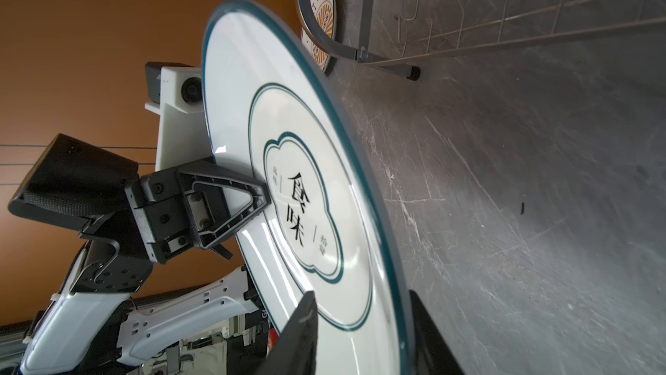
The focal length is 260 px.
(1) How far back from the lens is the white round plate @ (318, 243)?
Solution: 13.8 cm.
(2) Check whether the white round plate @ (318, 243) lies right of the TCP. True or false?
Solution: False.
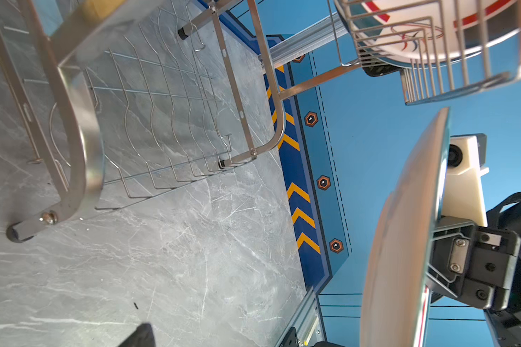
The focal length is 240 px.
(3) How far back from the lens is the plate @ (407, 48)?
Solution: 19.9 cm.
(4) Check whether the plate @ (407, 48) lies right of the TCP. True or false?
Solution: True.
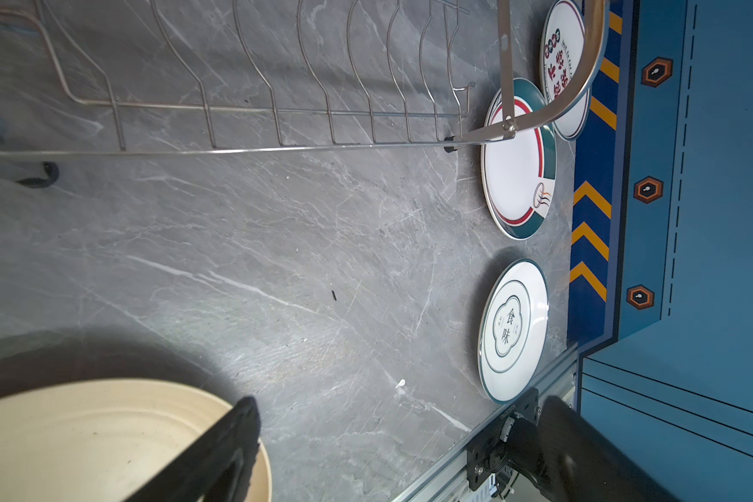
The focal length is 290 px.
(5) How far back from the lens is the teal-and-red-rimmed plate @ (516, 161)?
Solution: 42.4 cm.
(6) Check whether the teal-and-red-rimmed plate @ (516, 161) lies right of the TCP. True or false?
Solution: True.
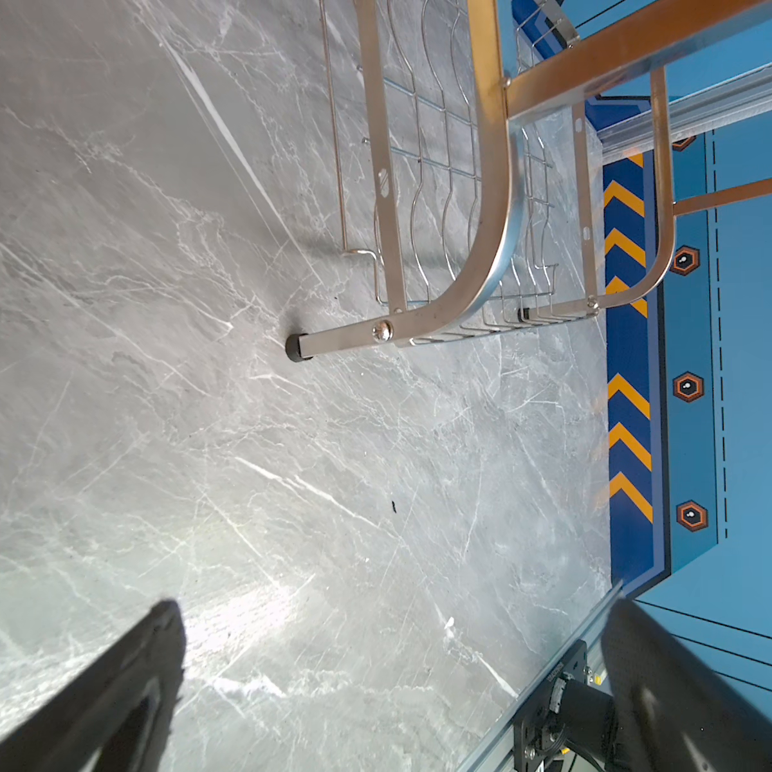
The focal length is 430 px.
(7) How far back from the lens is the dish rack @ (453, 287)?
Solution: 17.5 cm.
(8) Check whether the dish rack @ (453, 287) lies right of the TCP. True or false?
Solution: True.
